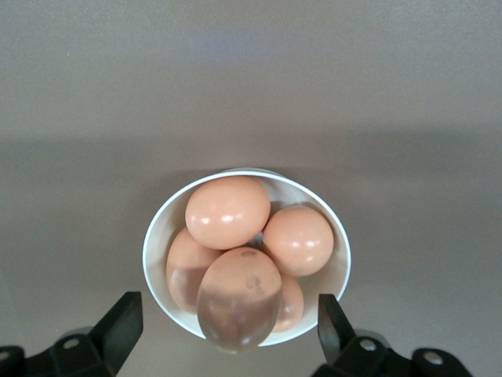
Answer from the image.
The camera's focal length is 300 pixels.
Q1. Locate the egg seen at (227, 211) relative to the gripper fingertips. Express the answer as x, y, z in inches on the camera axes x right, y down, z forward.
A1. (-0.1, -1.9, -0.3)

